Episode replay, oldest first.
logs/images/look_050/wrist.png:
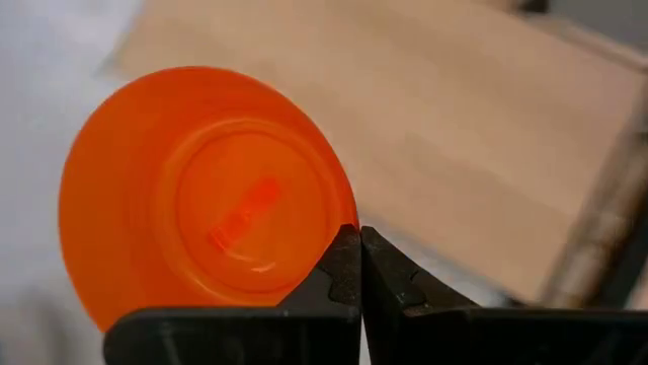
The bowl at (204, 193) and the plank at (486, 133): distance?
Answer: 8.1 in
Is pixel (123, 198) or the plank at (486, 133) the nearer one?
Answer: pixel (123, 198)
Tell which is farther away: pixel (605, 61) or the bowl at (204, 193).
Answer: pixel (605, 61)
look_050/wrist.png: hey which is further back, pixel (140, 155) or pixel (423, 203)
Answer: pixel (423, 203)
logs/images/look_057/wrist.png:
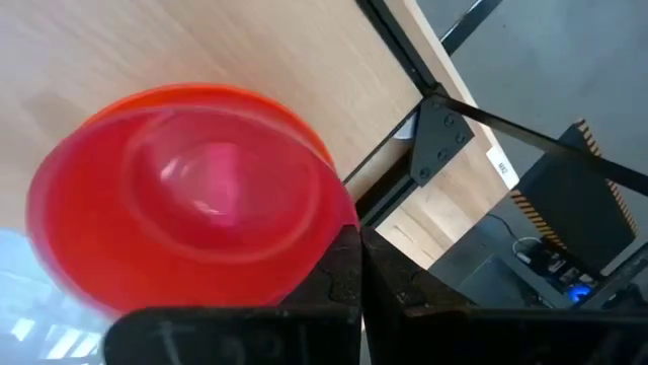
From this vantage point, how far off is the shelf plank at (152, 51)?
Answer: 5.4 in
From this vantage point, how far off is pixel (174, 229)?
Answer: 6.1 in
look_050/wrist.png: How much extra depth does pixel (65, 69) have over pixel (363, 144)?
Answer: 3.6 in
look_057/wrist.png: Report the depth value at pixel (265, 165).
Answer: 6.1 in
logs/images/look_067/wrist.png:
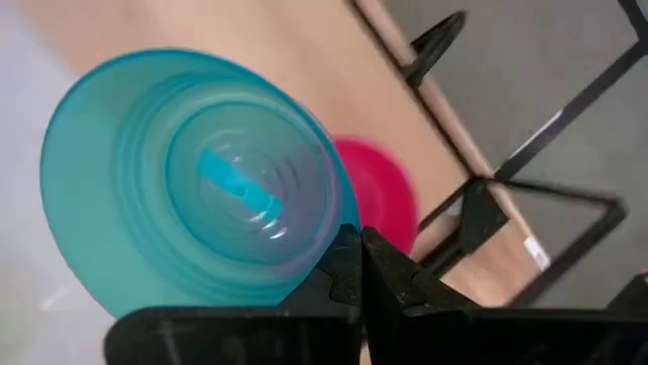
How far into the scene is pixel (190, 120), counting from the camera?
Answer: 5.0 in
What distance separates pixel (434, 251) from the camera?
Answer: 13.6 in
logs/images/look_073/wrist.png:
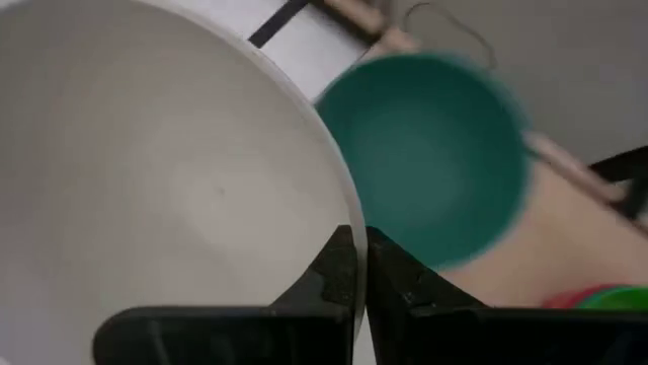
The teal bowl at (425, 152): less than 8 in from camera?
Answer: no
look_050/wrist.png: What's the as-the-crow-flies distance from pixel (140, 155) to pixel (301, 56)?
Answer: 6.5 in
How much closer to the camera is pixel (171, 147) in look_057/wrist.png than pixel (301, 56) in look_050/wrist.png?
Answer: 4.8 in
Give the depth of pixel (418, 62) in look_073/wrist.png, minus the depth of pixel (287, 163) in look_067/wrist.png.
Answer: 5.0 in
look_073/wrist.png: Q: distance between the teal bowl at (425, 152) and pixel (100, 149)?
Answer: 9.2 in
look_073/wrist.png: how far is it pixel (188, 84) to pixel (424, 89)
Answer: 7.9 in
